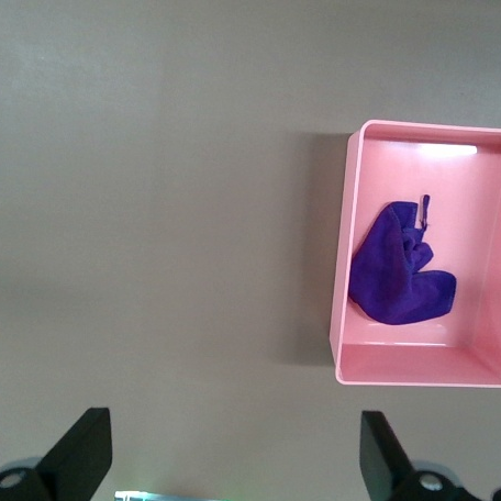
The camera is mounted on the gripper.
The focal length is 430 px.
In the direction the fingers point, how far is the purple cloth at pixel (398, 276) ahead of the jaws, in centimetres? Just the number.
40.7
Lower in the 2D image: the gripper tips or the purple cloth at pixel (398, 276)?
the gripper tips
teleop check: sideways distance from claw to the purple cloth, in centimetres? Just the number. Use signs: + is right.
+18.8
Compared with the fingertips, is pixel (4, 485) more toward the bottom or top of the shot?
bottom
